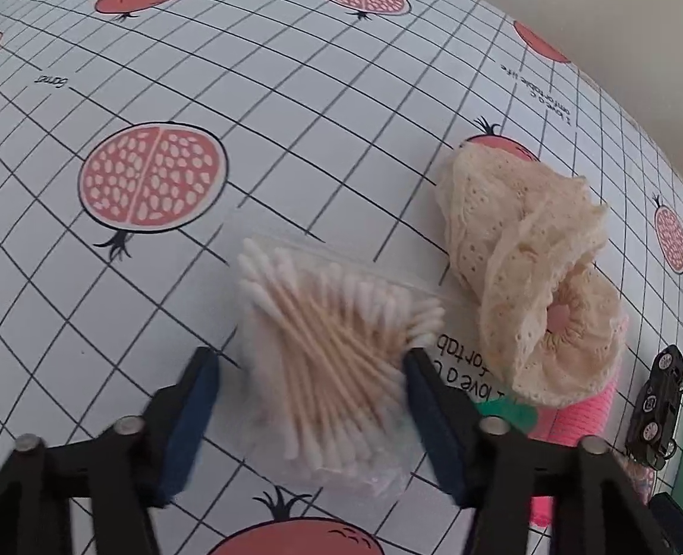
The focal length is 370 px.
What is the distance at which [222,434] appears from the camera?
0.116 meters

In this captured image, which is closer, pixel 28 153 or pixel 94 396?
pixel 94 396

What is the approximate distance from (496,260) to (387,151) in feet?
0.260

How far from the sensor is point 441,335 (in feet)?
0.474

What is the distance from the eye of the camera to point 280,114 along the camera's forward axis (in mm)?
163

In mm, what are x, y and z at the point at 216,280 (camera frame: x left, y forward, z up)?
(47, 133, -1)

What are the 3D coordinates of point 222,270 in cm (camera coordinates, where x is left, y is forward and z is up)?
(4.5, 13.4, 0.2)

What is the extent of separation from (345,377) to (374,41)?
0.200 meters

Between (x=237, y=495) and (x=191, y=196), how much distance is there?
0.119 metres

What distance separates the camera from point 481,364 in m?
0.144

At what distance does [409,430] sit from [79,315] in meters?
0.133

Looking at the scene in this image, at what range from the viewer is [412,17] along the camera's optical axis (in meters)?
0.218

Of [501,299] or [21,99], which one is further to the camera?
[21,99]

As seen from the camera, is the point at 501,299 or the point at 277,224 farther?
the point at 277,224

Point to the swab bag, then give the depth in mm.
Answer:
(339, 377), 119 mm

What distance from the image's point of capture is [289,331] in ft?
0.389

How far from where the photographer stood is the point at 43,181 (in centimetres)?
12.7

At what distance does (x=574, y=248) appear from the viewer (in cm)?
11.7
